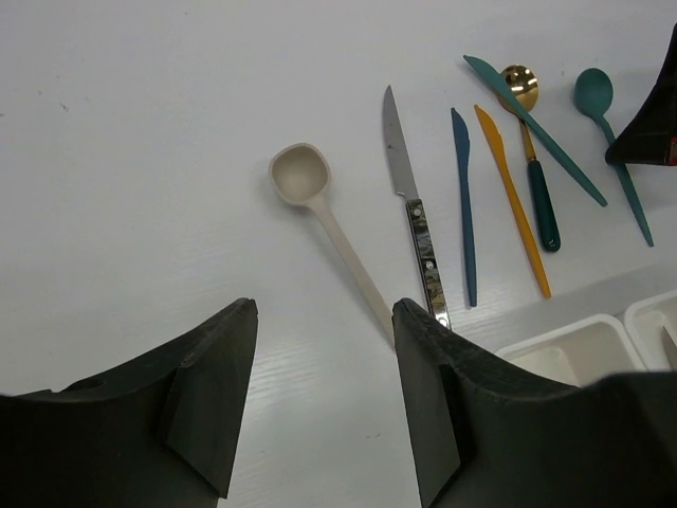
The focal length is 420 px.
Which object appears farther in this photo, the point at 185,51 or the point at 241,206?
the point at 185,51

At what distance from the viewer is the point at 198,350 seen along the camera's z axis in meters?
0.10

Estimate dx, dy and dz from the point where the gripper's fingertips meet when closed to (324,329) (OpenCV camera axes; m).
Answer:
(-0.007, 0.035, 0.157)

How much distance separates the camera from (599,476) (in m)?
0.04

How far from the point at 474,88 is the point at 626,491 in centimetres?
41.8

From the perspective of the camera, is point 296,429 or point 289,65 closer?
point 296,429

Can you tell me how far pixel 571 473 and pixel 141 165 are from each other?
1.202 feet

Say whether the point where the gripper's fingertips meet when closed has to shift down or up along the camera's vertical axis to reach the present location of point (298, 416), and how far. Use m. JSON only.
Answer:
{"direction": "down", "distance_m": 0.092}

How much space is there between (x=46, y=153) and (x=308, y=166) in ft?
0.71

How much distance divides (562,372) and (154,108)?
39.6 centimetres

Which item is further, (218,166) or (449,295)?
(218,166)

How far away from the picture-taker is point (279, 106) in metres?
0.37

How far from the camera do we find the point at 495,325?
1.046 ft

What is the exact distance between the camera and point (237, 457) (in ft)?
0.90

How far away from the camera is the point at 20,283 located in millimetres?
300

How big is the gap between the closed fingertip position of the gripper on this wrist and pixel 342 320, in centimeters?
16.4

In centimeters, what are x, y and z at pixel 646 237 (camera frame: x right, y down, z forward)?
(26.5, -1.9, 35.5)

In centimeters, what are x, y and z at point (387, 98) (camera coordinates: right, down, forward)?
(4.3, -14.9, 38.1)

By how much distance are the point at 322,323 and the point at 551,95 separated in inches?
12.38

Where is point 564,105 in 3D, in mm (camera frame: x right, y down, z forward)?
(215, -149, 396)

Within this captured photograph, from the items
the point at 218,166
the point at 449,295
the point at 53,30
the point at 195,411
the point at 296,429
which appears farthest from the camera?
the point at 53,30

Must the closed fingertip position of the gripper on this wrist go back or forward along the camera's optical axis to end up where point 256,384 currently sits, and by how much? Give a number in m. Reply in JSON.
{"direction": "forward", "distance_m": 0.141}

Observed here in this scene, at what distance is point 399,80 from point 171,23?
0.733 feet

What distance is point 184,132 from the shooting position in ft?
1.16

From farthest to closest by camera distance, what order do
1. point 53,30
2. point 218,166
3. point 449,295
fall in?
point 53,30
point 218,166
point 449,295

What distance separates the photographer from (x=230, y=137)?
0.35 meters

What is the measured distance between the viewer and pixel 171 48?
38.1cm
